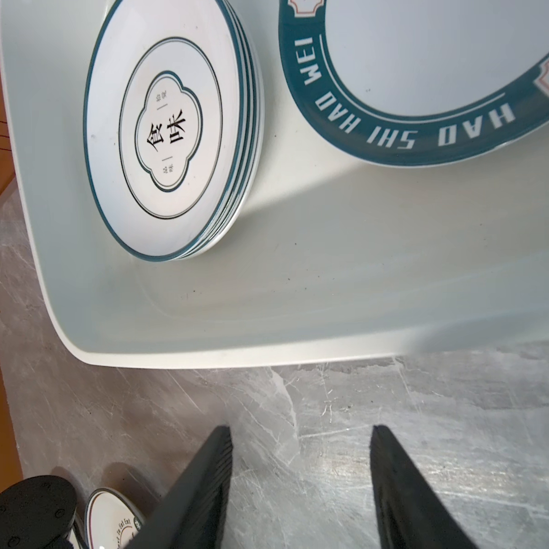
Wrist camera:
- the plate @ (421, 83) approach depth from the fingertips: 12.2cm
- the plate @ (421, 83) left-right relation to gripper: right
